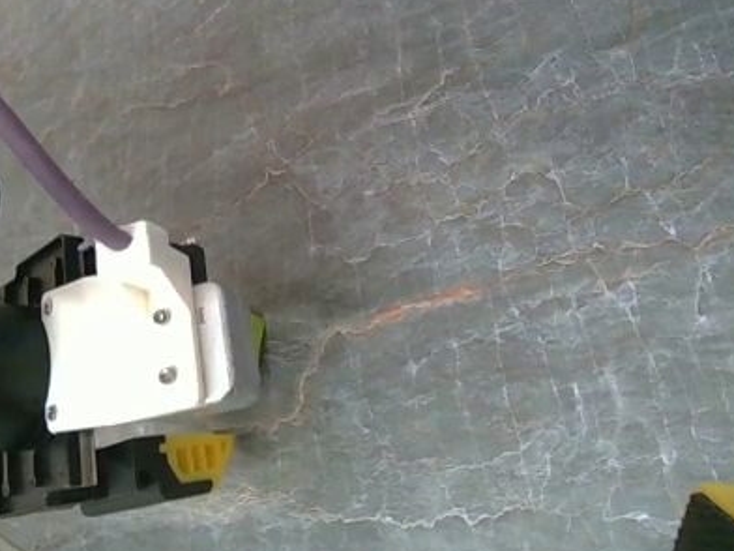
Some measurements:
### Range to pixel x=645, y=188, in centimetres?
26 cm

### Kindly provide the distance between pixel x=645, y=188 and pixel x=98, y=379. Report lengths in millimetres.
202 mm

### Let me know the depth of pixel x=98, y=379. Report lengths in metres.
0.25 m

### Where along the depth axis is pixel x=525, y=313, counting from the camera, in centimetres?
28 cm

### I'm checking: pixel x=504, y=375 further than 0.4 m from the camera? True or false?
False

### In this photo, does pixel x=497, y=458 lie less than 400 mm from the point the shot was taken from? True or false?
True

